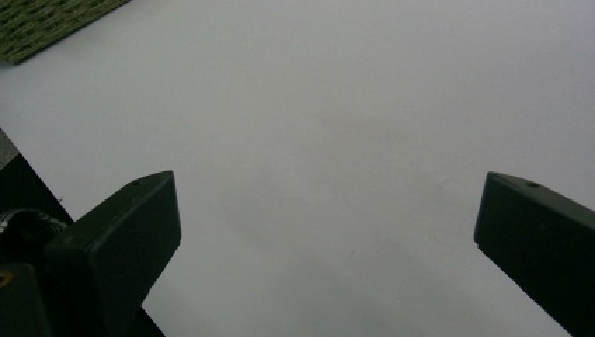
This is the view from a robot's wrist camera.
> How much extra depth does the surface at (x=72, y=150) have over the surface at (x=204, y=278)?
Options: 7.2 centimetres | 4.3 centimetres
7.2 centimetres
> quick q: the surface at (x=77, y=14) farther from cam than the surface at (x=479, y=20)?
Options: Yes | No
Yes
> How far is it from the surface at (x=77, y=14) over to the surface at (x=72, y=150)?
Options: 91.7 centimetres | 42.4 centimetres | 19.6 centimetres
19.6 centimetres
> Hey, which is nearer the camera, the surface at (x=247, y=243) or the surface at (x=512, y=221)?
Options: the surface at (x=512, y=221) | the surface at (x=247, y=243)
the surface at (x=512, y=221)
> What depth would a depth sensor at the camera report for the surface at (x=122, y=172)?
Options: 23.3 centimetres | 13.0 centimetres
23.3 centimetres
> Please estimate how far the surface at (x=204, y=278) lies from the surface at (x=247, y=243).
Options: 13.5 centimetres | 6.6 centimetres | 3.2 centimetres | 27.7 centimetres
3.2 centimetres
